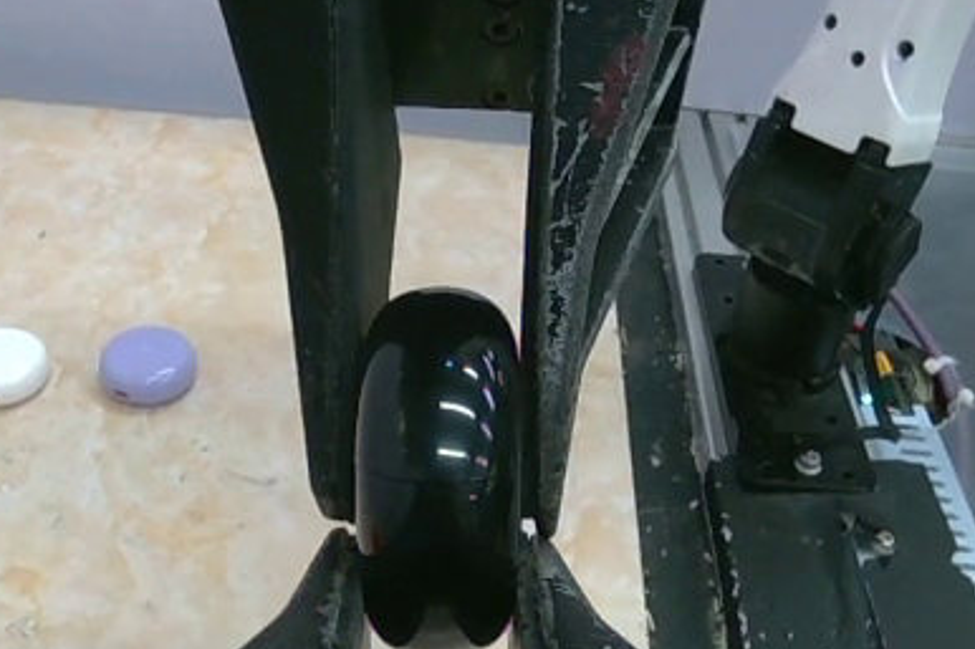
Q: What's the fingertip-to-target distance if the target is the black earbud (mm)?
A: 40 mm
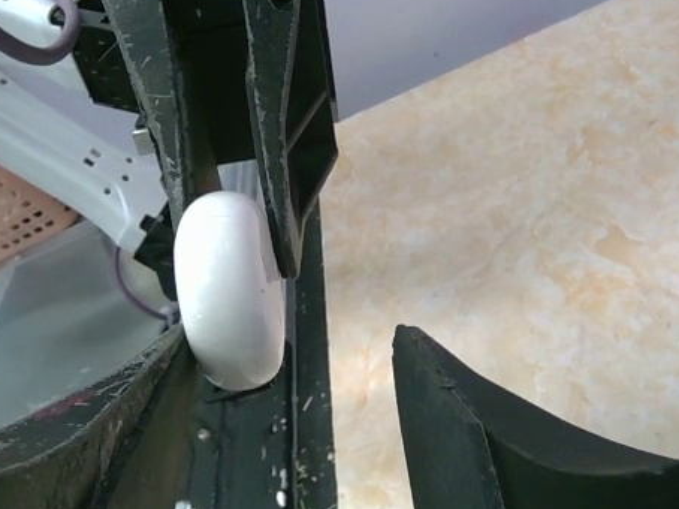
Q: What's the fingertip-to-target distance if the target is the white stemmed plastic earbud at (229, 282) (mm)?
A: 31 mm
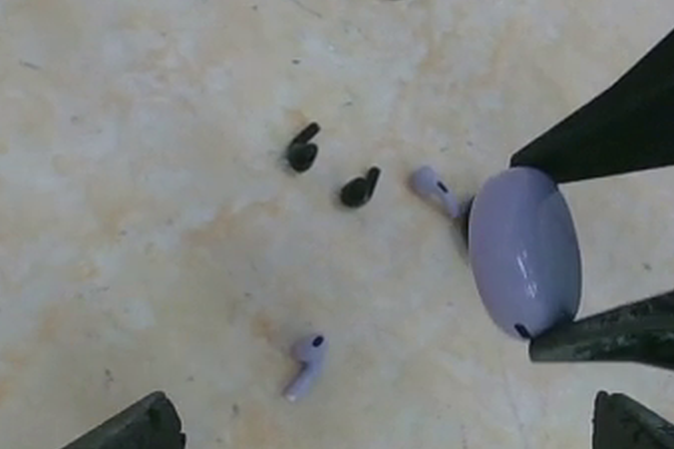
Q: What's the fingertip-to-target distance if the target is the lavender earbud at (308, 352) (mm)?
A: 198 mm
